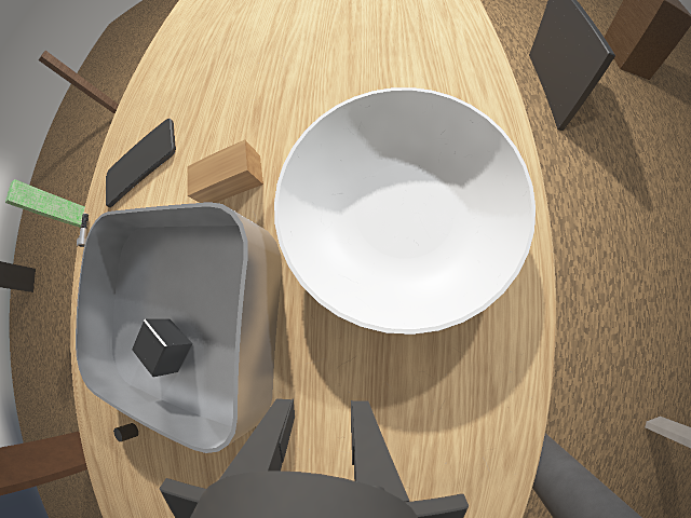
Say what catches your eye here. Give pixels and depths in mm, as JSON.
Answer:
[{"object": "block", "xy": [161, 346], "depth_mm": 210}, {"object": "bin", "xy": [200, 299], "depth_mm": 252}, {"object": "cap", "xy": [125, 432], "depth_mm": 230}, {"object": "bolt", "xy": [83, 231], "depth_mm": 307}, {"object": "phone", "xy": [140, 161], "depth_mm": 302}, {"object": "bowl", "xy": [405, 210], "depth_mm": 227}]

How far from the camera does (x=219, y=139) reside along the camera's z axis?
0.286 meters

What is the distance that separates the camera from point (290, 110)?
272 mm

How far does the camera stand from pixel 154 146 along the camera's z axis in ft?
0.985

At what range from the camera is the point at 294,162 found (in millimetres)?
218

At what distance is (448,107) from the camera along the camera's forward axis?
204 mm

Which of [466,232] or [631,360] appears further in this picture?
[631,360]

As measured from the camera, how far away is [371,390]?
0.695ft

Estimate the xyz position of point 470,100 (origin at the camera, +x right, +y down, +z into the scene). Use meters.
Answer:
(0.120, -0.152, 0.236)

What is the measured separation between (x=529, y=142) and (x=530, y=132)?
0.044ft

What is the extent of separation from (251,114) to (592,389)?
1.486 metres

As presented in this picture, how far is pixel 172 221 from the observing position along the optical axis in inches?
9.99

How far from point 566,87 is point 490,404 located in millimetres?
1437

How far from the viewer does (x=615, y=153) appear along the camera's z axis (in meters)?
0.986

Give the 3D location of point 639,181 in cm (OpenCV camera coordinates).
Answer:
(152.5, -40.0, 93.5)

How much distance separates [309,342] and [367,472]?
15.9 cm

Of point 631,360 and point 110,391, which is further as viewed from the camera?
point 631,360

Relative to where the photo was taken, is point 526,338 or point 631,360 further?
point 631,360
